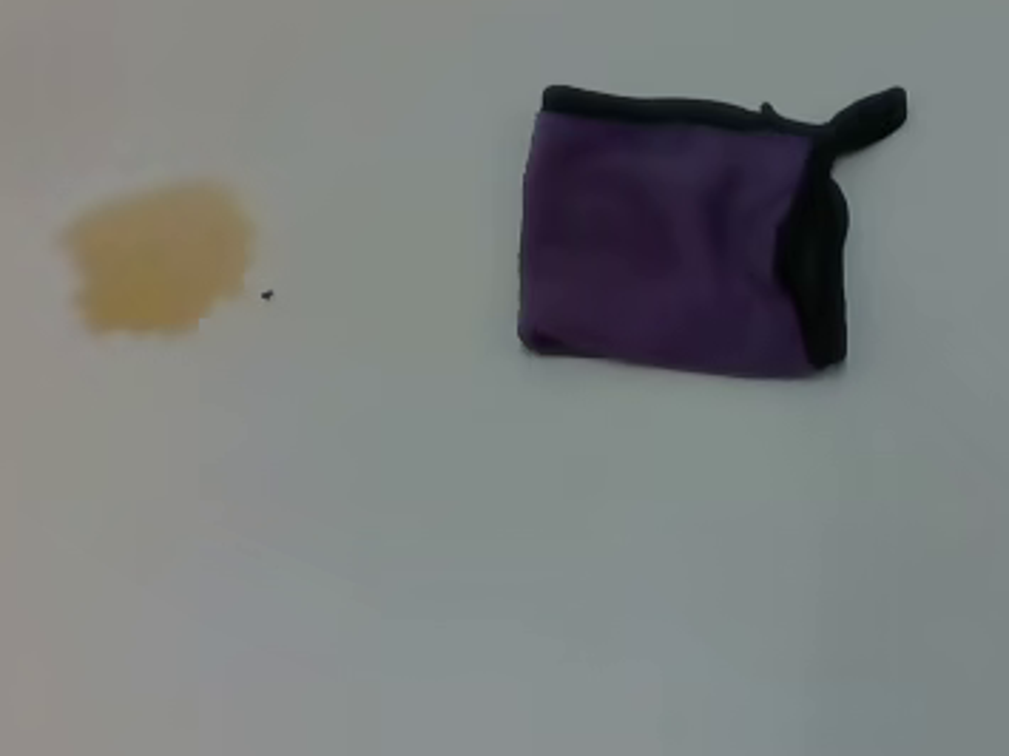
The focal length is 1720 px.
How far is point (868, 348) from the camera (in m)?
0.591
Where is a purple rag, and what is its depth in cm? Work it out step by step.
Pixel: (680, 237)
Endpoints: (522, 230), (846, 233)
Apparent size = √((846 - 522)² + (233 - 230)²) = 324 px
Physical size ≈ 11.4 cm
Distance = focal length · physical size / apparent size = 1720 · 11.4 / 324 = 60.5 cm
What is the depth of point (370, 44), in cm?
65.7
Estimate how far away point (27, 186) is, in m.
0.619
